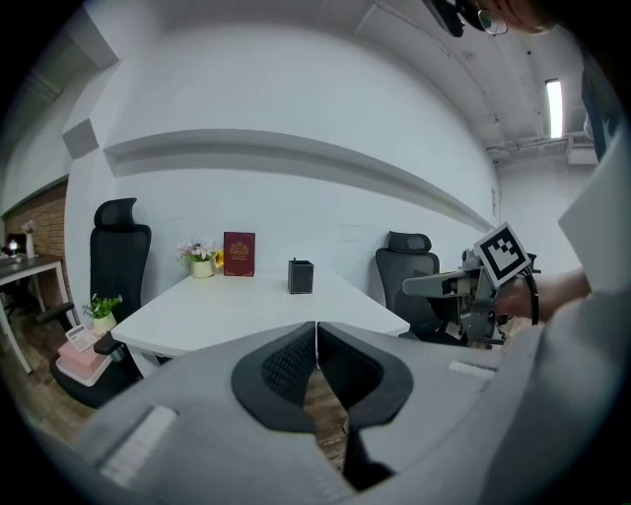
Where in the image can you see the pen holder? Answer: (302, 277)
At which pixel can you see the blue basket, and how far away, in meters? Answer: I don't see any blue basket in this image.
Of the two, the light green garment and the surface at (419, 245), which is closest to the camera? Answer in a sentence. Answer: This photo doesn't show any light green garment.
Is there a red book in view? Reply YES or NO. Answer: YES
Which is farther away in this picture, the surface at (296, 223) or the surface at (363, 357)? Answer in a sentence. Answer: Of the surface at (296, 223) and the surface at (363, 357), the camera is farther from the surface at (296, 223).
